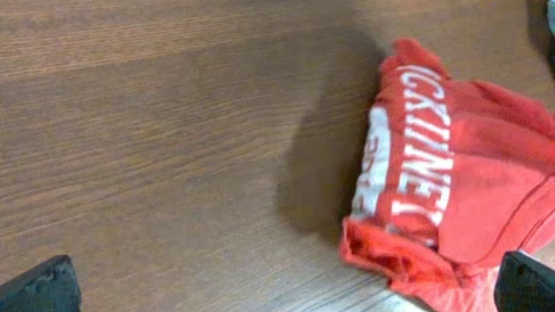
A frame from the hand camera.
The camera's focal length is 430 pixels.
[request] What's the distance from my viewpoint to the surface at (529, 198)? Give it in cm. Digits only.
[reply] 37.6
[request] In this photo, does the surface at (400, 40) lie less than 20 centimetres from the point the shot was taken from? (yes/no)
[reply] no
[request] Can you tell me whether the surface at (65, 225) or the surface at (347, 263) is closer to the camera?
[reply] surface at (65, 225)
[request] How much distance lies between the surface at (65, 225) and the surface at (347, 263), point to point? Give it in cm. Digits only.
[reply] 23.9
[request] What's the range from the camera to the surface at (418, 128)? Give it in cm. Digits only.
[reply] 38.3
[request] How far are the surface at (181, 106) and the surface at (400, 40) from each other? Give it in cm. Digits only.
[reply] 24.4
